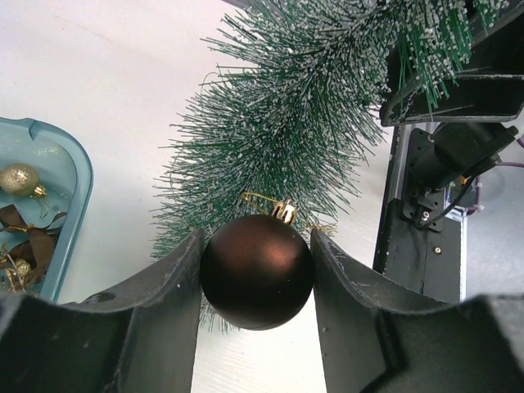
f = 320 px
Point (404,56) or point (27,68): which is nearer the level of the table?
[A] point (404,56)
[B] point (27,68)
B
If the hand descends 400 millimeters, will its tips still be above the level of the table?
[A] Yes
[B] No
B
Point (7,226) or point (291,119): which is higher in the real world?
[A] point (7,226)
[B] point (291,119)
B
